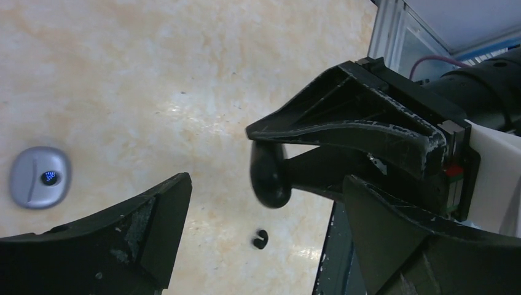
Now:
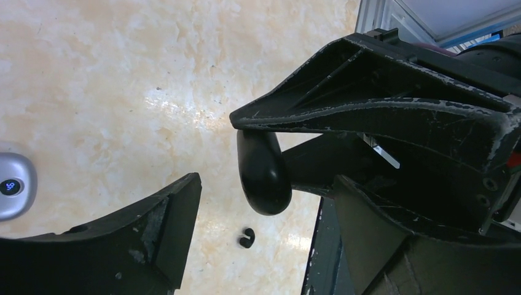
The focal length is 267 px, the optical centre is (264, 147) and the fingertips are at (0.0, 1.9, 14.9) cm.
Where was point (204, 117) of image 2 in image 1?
[224, 121]
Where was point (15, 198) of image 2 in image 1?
[52, 189]
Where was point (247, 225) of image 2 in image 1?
[261, 227]
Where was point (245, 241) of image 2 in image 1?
[259, 242]
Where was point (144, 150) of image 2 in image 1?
[167, 150]
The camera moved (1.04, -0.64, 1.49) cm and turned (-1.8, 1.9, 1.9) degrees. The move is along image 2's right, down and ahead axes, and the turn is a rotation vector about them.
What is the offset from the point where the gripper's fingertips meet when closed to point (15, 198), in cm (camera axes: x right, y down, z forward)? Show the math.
Match in image 1: (52, 189)
Lens distortion: small
With the camera's turn undone = (52, 189) rotated by (1.8, -1.9, -1.9) degrees = (40, 189)
Disparity in x = 40 - 15 = 25 px
Pixels from centre = 40 - 264 = -224 px
Depth = (focal length * move right - pixels from centre * move ahead) / disparity = (267 * 1.04 - (-224) * 1.49) / 25 = (277.68 - (-333.76)) / 25 = 611.44 / 25 = 24.5 cm
Right of the camera ≈ -23.3 cm
Down from the camera ≈ 4.8 cm
Offset = (right, down, depth) - fingertips = (-23.3, 4.8, 24.5) - (0.0, 1.9, 14.9) = (-23.3, 2.9, 9.6) cm
Between the fingers? no
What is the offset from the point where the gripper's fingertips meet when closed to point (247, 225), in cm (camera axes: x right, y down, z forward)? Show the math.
Match in image 1: (261, 227)
Lens distortion: small
With the camera's turn undone = (261, 227) rotated by (1.8, -1.9, -1.9) degrees = (255, 218)
Disparity in x = 255 - 247 = 8 px, too small to triangulate
Depth ≈ 38.6 cm
Right of the camera = (x - centre x) * depth / focal length = (247 - 264) * 38.6 / 267 = -2.5 cm
Down from the camera = (y - centre y) * depth / focal length = (225 - 147) * 38.6 / 267 = 11.3 cm
Offset = (right, down, depth) - fingertips = (-2.5, 11.3, 38.6) - (0.0, 1.9, 14.9) = (-2.5, 9.4, 23.7) cm
Between the fingers? no
